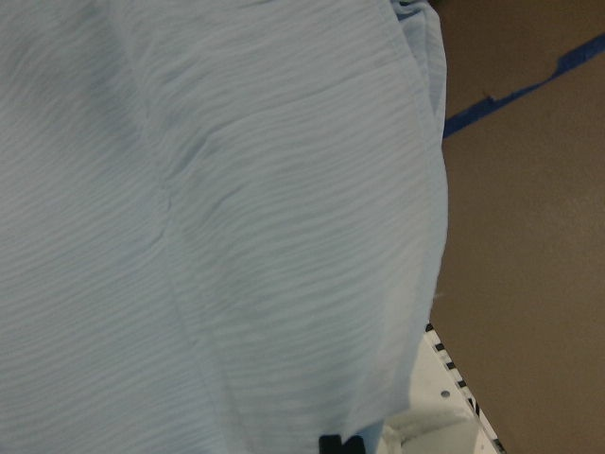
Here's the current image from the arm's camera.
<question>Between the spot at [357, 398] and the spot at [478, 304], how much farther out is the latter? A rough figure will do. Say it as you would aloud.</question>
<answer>One hundred thirty-five millimetres</answer>
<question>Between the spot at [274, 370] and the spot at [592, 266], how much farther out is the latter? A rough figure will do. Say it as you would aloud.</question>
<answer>Ninety-six millimetres</answer>
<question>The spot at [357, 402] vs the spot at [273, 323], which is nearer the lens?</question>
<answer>The spot at [357, 402]</answer>
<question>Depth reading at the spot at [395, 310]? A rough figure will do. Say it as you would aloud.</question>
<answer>Two hundred two millimetres</answer>
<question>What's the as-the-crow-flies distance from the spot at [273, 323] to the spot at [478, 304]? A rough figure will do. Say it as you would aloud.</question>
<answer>One hundred seventy-three millimetres</answer>
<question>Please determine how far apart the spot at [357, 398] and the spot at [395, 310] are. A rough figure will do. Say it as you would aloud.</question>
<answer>Forty-five millimetres</answer>
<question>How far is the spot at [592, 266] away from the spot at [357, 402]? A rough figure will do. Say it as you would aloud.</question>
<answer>Two hundred twelve millimetres</answer>
